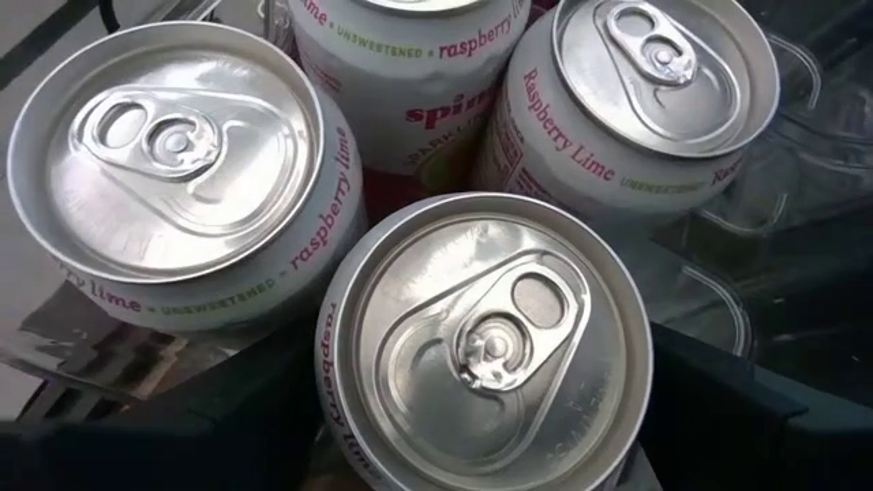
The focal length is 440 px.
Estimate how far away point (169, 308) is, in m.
0.080
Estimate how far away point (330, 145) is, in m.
0.088
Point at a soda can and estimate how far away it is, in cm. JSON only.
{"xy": [637, 102], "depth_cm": 9.7}
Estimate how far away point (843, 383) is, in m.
0.204
